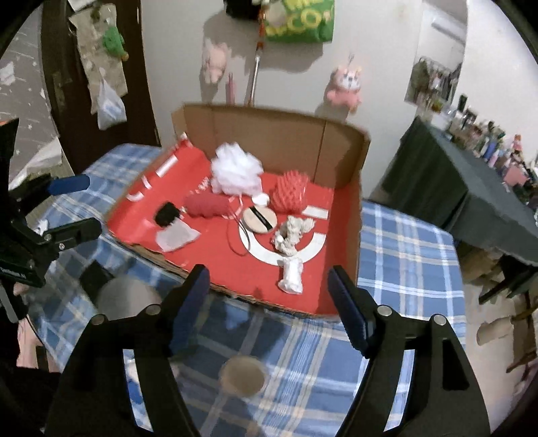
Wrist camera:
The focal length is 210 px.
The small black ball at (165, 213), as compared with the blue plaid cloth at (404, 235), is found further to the left in the image.
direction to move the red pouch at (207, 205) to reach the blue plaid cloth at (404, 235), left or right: right
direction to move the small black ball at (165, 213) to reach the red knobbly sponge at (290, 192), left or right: right
